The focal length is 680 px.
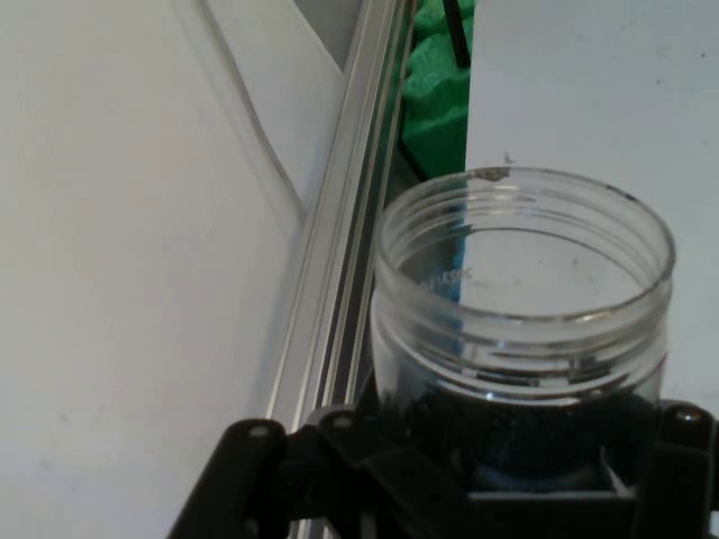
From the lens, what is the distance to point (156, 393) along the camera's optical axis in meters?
0.517

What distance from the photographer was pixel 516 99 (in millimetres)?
608

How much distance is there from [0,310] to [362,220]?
33.4 cm

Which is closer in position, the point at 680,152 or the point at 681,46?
the point at 680,152

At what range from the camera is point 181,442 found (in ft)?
1.722

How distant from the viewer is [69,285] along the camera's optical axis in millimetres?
475

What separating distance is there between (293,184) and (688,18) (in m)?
0.392

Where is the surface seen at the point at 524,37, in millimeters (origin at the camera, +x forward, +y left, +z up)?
(661, -159, 224)

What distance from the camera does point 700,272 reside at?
405 mm

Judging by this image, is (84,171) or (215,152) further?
(215,152)

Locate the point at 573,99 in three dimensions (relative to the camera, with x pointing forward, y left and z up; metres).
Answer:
(0.566, -0.177, 0.141)

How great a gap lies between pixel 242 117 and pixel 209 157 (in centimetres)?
7.7

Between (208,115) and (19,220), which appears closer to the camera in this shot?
(19,220)

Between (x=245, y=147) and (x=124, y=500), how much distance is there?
354mm

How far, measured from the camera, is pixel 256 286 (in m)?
0.643

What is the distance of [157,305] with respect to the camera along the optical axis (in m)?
0.537

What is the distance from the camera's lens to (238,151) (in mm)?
670
